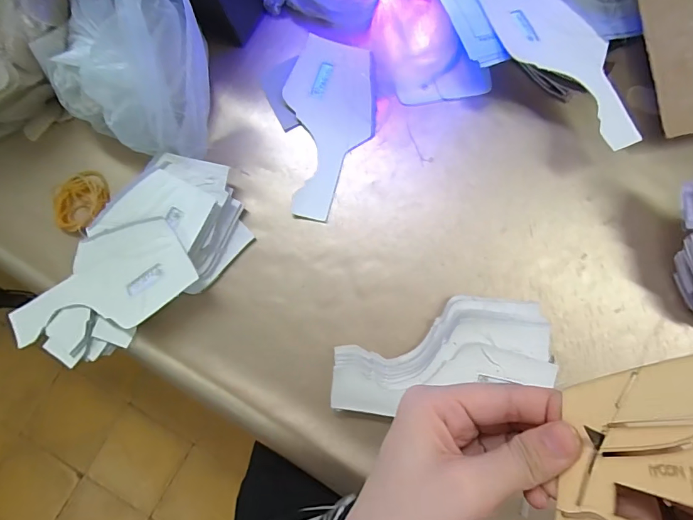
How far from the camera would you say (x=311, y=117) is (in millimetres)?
376

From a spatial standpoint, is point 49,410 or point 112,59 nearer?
point 112,59

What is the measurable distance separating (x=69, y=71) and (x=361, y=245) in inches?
10.46

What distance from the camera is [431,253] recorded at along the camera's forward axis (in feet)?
1.167

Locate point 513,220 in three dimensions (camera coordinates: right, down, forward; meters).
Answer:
(0.147, -0.034, 0.354)

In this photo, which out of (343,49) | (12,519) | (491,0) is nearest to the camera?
(491,0)

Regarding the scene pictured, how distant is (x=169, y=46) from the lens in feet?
1.010

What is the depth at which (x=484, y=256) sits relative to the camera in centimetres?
35.2

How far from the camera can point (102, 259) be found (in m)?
0.352

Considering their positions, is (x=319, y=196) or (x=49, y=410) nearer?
(x=319, y=196)

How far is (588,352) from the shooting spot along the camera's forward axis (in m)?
0.334

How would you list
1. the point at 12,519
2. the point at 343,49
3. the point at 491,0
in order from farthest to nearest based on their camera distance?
1. the point at 12,519
2. the point at 343,49
3. the point at 491,0

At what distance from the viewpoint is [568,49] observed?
0.328 meters

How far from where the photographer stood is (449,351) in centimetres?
31.9

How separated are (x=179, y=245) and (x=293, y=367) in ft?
0.447

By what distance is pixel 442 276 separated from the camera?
1.157 ft

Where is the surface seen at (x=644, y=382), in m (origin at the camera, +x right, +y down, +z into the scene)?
(0.112, 0.046, 0.149)

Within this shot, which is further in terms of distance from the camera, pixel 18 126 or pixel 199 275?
pixel 18 126

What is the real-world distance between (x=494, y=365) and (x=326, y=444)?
150mm

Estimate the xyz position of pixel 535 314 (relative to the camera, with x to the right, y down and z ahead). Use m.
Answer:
(0.156, 0.045, 0.330)

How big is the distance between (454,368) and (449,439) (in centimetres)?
14.3

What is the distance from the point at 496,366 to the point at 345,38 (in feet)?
1.043

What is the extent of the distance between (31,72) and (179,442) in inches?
35.92
